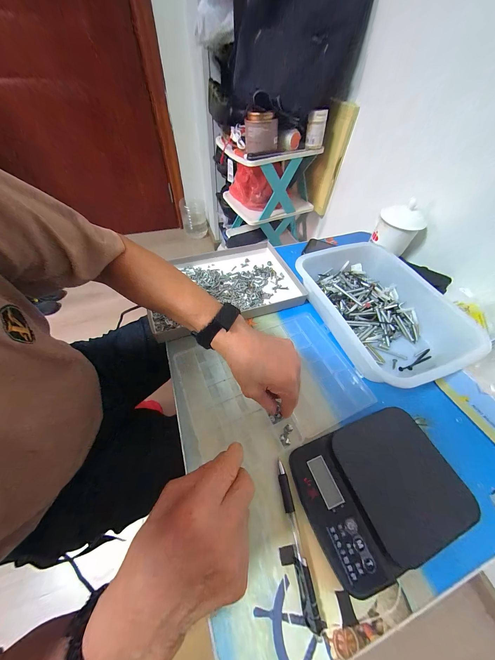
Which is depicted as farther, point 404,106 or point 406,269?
point 404,106

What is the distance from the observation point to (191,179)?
128.3cm

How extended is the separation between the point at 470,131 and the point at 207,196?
112.0 centimetres

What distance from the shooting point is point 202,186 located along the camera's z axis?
126.8 centimetres

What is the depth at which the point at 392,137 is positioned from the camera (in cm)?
59.8

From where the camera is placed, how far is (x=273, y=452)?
0.277 meters

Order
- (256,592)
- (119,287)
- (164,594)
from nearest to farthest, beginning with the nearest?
(164,594)
(256,592)
(119,287)

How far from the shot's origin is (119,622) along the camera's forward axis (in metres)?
0.140

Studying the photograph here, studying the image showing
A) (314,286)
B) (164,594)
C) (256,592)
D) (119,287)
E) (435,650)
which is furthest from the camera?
(435,650)

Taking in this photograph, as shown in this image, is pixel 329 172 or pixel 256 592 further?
pixel 329 172

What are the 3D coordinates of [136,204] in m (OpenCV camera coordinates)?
(-0.682, -0.773, 1.320)

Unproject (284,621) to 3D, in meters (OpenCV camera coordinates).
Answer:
(0.035, 0.275, 0.203)

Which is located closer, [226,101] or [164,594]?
[164,594]

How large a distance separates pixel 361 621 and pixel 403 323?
397 mm

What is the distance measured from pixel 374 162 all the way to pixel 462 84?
20.4 centimetres

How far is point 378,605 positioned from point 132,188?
1.699 m

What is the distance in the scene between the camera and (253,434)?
11.52 inches

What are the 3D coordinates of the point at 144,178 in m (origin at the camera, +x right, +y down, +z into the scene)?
(-0.577, -0.850, 1.203)

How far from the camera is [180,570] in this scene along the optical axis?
14.0 centimetres

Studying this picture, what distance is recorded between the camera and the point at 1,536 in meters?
0.232

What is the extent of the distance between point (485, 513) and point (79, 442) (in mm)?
525

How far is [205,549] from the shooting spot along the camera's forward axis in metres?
0.142

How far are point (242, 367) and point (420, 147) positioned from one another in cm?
82.6
